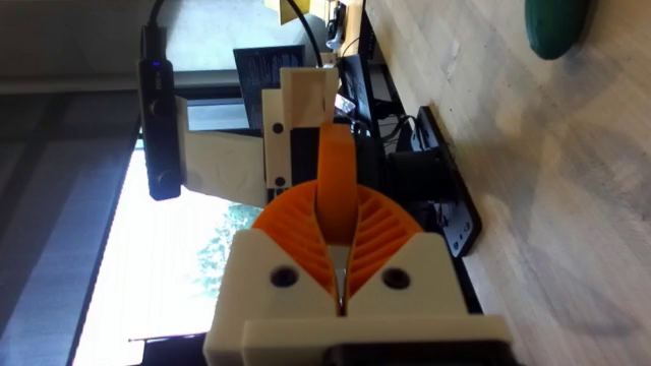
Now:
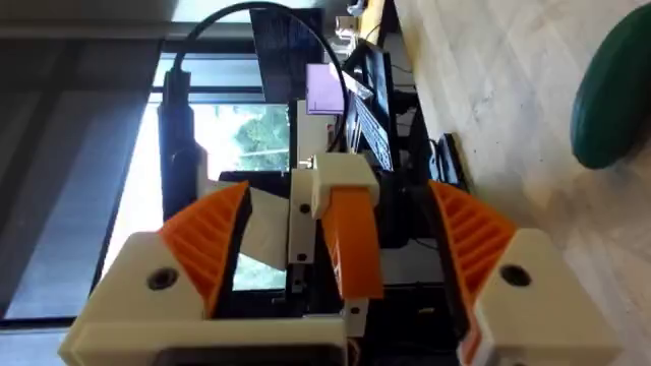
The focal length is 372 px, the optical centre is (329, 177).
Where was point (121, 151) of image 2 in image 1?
[107, 198]
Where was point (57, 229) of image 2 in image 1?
[38, 280]
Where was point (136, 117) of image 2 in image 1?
[122, 164]
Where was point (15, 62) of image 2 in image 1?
[2, 117]
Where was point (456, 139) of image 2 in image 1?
[433, 109]
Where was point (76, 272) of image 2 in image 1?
[58, 324]
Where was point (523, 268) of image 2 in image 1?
on the gripper
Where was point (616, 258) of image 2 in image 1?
[585, 139]
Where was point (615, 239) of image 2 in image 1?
[581, 122]
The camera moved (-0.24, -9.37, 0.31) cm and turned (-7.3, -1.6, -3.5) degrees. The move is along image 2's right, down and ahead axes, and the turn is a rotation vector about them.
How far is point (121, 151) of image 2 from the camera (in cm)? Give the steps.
In image 1: (107, 198)
Lens distortion: small
Without the rotation = (107, 198) rotated by (7.3, 1.6, 3.5) degrees = (121, 137)
Disparity in y = 137 - 151 = -14 px
Pixels from centre = 137 - 177 = -40 px
Depth = (focal length * move down - pixels from centre * move ahead) / disparity = (372 * (-9.37) - (-40) * 0.31) / (-14) = (-3485.64 - (-12.4)) / (-14) = -3473.24 / (-14) = 248.1 cm
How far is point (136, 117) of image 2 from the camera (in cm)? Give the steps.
In image 1: (122, 164)
Lens distortion: small
Without the rotation = (122, 164) rotated by (7.3, 1.6, 3.5) degrees = (135, 104)
Disparity in y = 104 - 117 = -13 px
Pixels from centre = 104 - 177 = -73 px
Depth = (focal length * move down - pixels from centre * move ahead) / disparity = (372 * (-9.37) - (-73) * 0.31) / (-13) = (-3485.64 - (-22.63)) / (-13) = -3463.01 / (-13) = 266.4 cm
